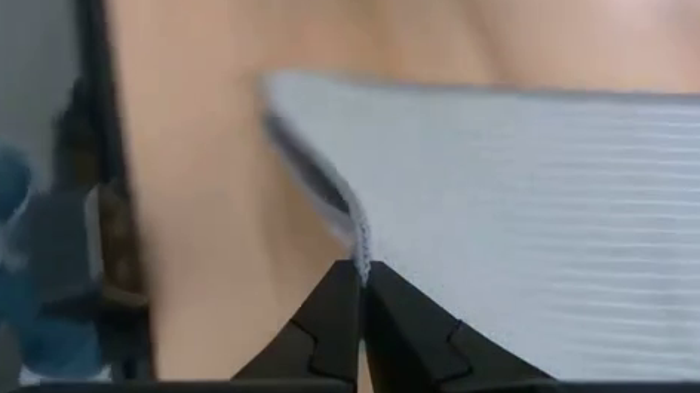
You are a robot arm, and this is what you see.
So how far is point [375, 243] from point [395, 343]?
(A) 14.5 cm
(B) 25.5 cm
A
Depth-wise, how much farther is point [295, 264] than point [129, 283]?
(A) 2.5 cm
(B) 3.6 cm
B
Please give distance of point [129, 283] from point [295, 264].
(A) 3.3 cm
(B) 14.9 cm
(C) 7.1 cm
C
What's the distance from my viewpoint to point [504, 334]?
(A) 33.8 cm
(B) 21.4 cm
B
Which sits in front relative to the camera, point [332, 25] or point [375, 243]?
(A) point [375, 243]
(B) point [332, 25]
A
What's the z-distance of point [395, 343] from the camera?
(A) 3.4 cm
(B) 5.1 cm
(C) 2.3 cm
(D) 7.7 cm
D
